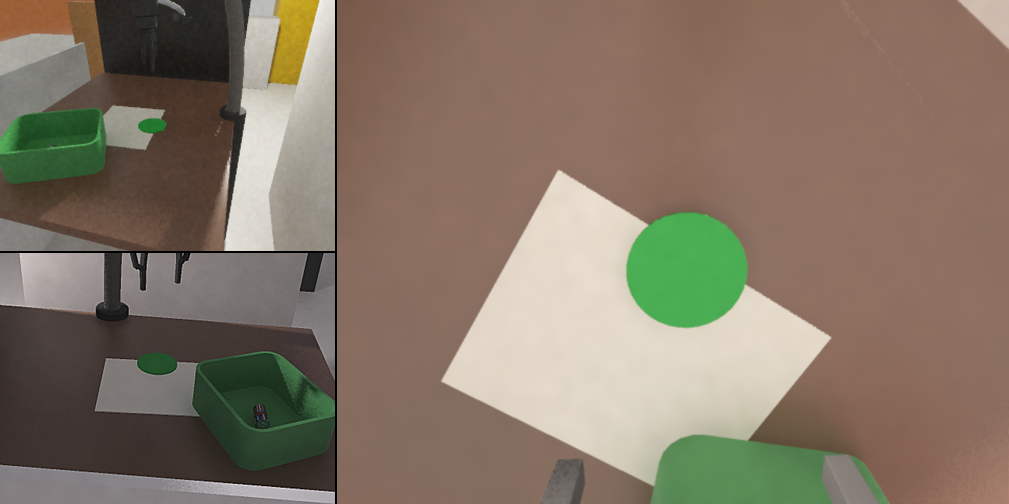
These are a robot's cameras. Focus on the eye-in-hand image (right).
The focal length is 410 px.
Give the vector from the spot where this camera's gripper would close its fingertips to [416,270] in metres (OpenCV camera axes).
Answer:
(-0.207, -0.056, 0.183)

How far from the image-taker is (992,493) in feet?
1.269

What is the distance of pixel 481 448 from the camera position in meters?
0.362

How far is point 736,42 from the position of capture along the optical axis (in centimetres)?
27.6

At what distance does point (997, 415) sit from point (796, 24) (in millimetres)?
371

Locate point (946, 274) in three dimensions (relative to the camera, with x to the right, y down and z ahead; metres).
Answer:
(0.217, 0.018, 0.325)

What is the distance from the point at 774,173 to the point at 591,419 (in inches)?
9.99

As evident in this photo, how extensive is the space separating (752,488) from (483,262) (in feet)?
0.882

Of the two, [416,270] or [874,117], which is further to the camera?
[416,270]

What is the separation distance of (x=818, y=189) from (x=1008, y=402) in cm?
26.3

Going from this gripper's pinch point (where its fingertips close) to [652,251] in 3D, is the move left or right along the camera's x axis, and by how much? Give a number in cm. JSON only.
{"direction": "left", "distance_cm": 2.5}

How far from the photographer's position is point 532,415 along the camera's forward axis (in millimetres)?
351

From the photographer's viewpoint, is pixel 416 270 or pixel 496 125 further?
pixel 416 270

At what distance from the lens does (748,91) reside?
285 millimetres

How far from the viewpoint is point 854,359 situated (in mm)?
344

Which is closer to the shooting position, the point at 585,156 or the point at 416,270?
the point at 585,156

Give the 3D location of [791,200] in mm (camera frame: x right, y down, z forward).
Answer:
(88, -38, 306)

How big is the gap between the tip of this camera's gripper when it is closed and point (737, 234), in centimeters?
20.2

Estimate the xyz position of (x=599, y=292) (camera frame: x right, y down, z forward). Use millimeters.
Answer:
(-57, 32, 321)

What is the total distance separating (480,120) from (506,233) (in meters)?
0.082

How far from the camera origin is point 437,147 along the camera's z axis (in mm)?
291

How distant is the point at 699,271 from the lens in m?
0.314

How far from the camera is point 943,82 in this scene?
0.936ft
